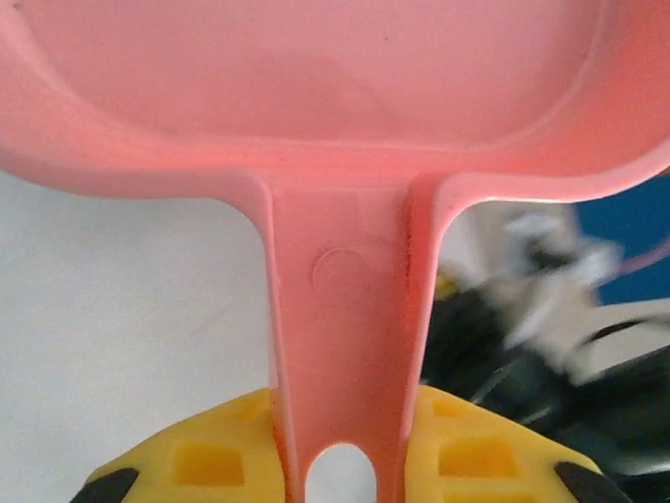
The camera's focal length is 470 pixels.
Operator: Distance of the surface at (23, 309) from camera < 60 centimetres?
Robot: Yes.
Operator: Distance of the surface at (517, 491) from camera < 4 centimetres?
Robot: No.
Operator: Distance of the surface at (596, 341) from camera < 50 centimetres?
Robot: No.
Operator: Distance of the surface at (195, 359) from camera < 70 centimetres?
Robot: Yes.
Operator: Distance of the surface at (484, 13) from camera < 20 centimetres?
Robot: Yes.
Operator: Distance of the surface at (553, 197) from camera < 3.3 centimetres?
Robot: No.
